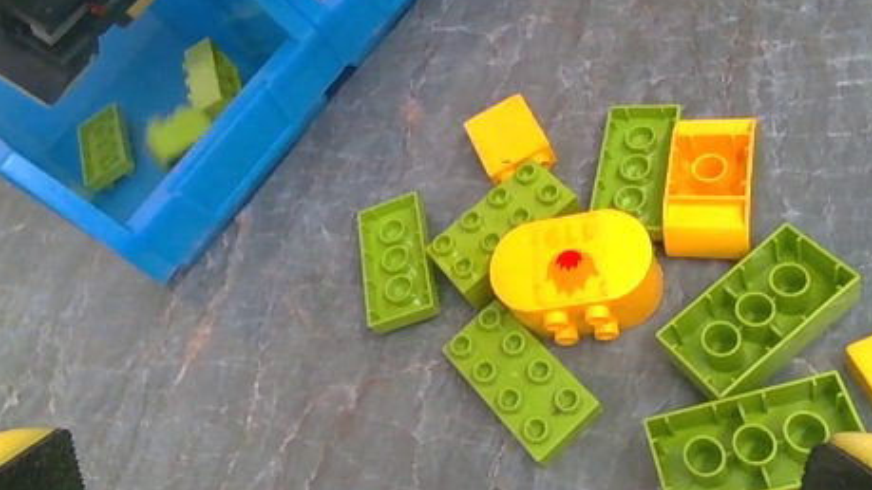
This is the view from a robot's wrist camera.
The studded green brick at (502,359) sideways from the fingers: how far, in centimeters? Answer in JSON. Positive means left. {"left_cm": -2.5}
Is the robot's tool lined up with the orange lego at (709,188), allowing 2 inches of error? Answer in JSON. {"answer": false}
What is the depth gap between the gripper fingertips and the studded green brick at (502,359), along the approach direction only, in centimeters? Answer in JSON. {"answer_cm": 17.1}
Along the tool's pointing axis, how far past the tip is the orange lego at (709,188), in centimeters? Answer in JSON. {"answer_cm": 19.7}
